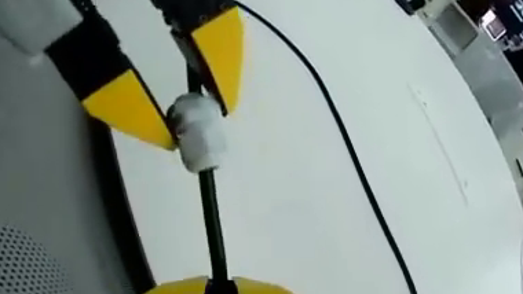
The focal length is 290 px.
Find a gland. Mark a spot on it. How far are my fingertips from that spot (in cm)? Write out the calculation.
Where the fingertips would meet: at (235, 284), depth ≈ 12.5 cm
Gland: at (197, 132), depth ≈ 10.9 cm
Forward = object depth - fingertip depth = 10.9 - 12.5 = -1.6 cm
Right of the fingertips ≈ -1.5 cm
Down from the fingertips ≈ -6.9 cm
Distance = √(forward² + right² + down²) = √((-1.6)² + (-1.5)² + (-6.9)²) = 7.2 cm
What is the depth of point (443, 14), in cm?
188.8
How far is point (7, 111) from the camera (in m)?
0.217
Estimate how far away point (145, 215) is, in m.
0.229
